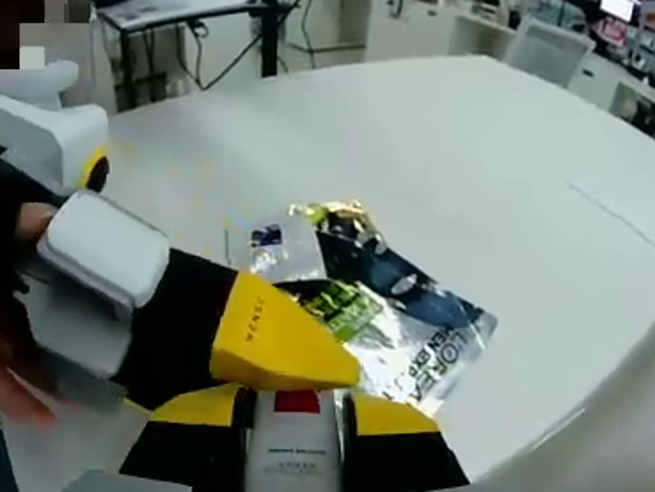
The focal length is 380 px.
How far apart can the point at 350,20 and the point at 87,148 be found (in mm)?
3643

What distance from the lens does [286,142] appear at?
0.388 m

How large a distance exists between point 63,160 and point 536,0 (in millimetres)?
5490

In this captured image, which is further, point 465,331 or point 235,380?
point 465,331

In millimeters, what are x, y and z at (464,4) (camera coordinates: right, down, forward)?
(1091, -1815, 2302)

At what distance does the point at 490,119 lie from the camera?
0.513 m

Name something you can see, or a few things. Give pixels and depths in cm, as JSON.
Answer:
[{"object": "white tube", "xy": [293, 473], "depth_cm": 7.9}, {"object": "white counter", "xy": [455, 176], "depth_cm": 36.9}]

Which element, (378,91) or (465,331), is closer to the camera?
(465,331)

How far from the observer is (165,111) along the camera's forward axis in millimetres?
438

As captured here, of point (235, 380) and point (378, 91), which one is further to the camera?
point (378, 91)

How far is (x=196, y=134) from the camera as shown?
15.35 inches

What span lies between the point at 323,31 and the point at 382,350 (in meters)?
3.681

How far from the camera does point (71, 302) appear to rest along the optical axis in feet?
0.275

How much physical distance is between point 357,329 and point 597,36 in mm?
4240

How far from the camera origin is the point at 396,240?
0.941 ft

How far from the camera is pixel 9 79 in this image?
106 millimetres

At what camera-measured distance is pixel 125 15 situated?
0.419m

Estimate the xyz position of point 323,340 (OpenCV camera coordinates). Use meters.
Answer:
(-0.001, 0.030, 0.117)
